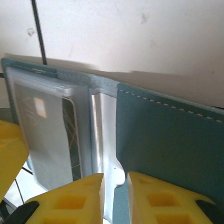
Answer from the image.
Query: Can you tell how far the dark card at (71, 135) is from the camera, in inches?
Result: 3.8 inches
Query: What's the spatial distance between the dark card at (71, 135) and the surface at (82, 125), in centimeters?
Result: 0.8 centimeters
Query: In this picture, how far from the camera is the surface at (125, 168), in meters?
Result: 0.093 meters
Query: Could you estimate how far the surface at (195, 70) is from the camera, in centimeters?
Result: 6.6 centimeters
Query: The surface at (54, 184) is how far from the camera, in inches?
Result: 5.1 inches
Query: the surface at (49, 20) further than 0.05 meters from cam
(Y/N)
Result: Y
